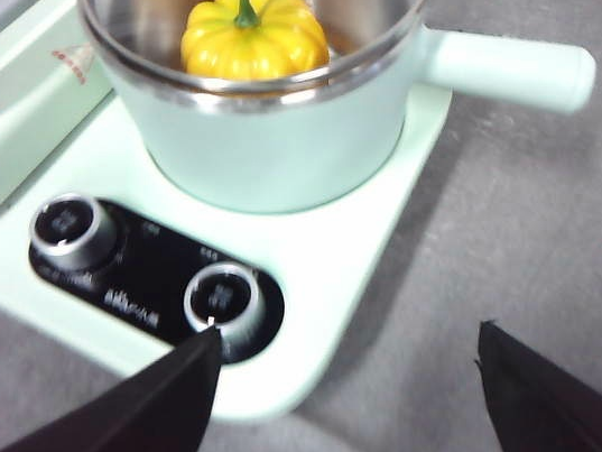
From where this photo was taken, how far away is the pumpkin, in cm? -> 26.2
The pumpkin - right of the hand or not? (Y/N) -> N
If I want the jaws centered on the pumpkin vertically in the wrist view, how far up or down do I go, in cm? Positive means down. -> -6.7
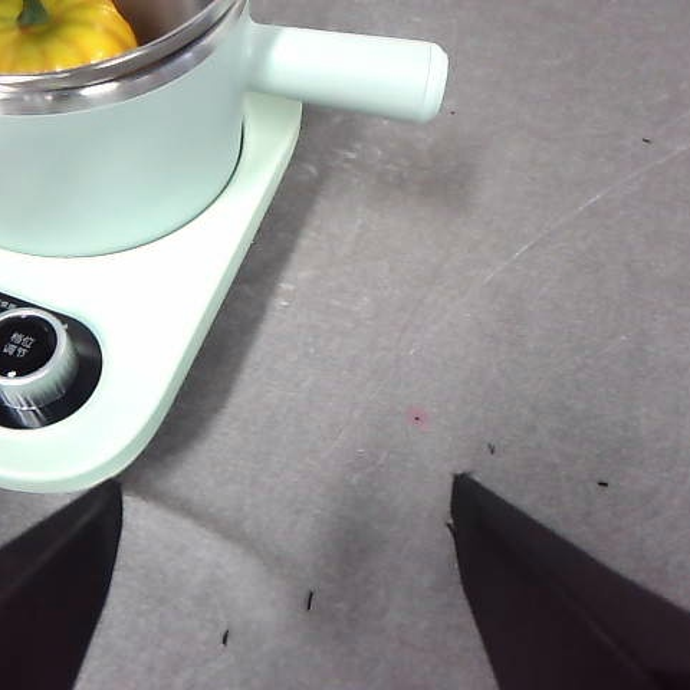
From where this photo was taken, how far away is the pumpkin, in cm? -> 27.2
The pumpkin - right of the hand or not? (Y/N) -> N
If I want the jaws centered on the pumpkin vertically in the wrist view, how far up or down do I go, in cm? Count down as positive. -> -9.5
